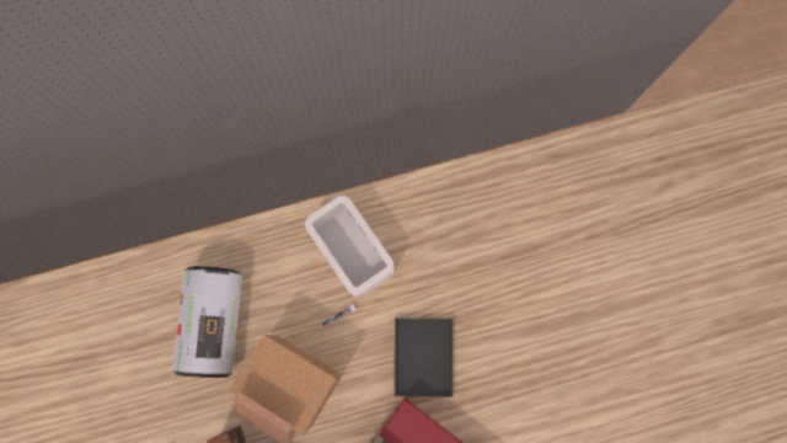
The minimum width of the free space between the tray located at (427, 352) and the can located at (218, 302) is 18.2 cm.
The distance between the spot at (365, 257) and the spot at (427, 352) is 13.4 cm.
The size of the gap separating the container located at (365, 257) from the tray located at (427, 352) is 4.3 cm.
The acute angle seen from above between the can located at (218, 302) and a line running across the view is 87 deg.
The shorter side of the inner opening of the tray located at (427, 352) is 6.5 cm.
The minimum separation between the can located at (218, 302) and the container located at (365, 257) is 9.2 cm.
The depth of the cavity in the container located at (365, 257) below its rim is 4.5 cm.
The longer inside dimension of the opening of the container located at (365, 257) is 9.2 cm.
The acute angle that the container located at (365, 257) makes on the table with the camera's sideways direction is 55 deg.
